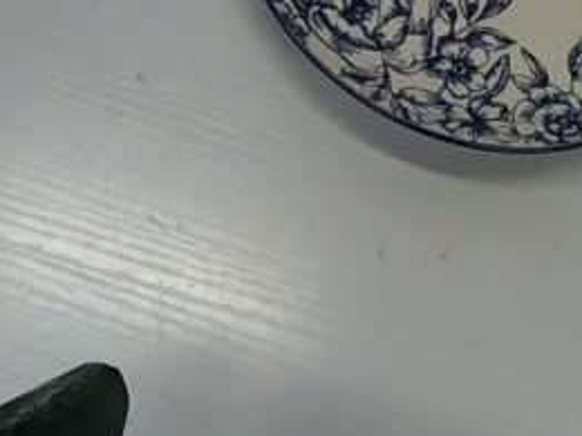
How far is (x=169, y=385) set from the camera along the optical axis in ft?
1.116

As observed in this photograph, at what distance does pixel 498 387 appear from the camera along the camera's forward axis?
0.352 metres

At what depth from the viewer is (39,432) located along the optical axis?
0.120 meters

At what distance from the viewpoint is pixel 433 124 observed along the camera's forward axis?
1.061 ft

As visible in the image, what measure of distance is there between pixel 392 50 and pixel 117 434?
8.84 inches

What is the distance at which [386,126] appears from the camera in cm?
36.3

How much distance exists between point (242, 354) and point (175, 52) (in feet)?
0.398

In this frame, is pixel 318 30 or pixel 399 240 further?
pixel 399 240

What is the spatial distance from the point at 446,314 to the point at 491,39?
111 millimetres

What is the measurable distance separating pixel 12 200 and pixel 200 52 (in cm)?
9.2

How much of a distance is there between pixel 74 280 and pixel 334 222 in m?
0.102

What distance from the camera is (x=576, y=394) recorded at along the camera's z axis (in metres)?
0.355

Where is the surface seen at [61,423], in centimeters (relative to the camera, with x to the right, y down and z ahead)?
(-3.2, 3.0, 12.7)

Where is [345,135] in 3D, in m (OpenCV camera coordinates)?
(0.023, -0.033, 0.361)

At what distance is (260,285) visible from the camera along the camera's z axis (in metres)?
0.349

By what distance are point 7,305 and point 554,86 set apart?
226 millimetres

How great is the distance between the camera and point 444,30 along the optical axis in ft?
1.137

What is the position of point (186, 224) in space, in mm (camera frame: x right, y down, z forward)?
(-39, 3, 350)

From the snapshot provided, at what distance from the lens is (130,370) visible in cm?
34.0
